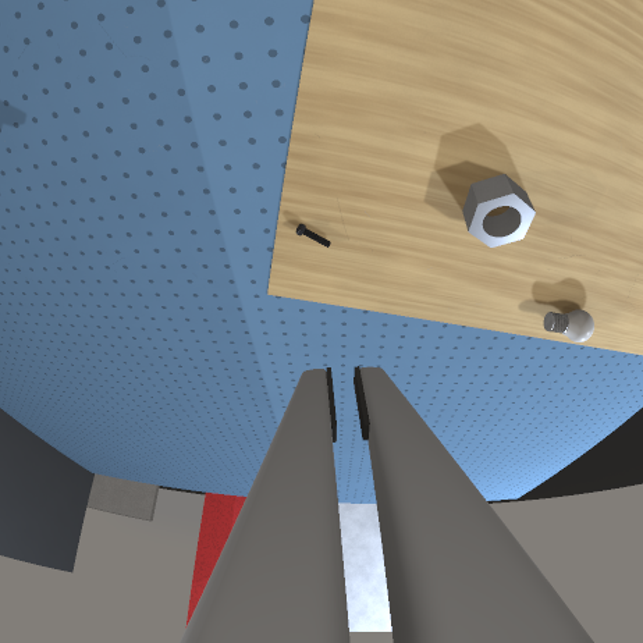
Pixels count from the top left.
in-hand camera vertical offset from the gripper axis to the nut: Up by 17 millimetres
forward fingertip travel left to the nut: 103 millimetres
jaw tips to the bolt forward along the gripper's axis: 122 millimetres
L/R offset from the gripper to the bulb: Right by 175 millimetres
end effector tip to point (71, 25) distance: 187 millimetres
the bulb z-depth: 256 millimetres
L/R of the nut w.r.t. gripper: Right
